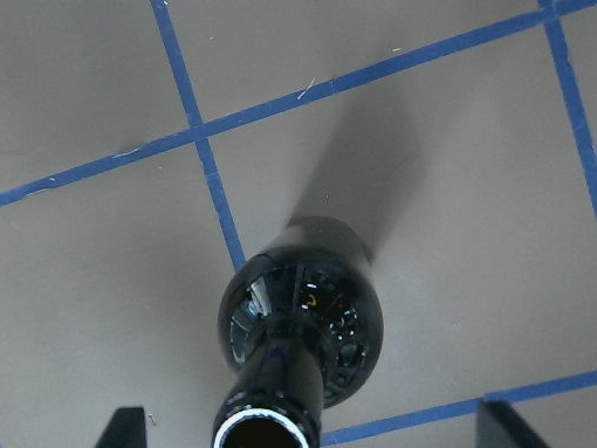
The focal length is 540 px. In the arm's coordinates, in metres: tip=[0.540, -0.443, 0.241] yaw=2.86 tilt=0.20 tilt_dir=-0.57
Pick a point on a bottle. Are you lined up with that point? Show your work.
Bottle: at (299, 339)
Where the gripper would land: (310, 407)
Offset right in the image: about -0.010 m
Offset up in the image: about 0.009 m
Image right, in the arm's axes = (cos(yaw), sin(yaw)) = (cos(2.86), sin(2.86)) = (-0.961, 0.278)
Image up, in the arm's axes = (-sin(yaw), cos(yaw)) = (-0.278, -0.961)
Move = offset right * image right + offset up * image up = -0.010 * (-0.961, 0.278) + 0.009 * (-0.278, -0.961) = (0.007, -0.011) m
New position = tip + move = (0.540, -0.443) + (0.007, -0.011) = (0.547, -0.454) m
Length of the move = sqrt(0.007^2 + (-0.011)^2) = 0.013 m
Lined up (within 0.02 m)? 0.013 < 0.02, so yes
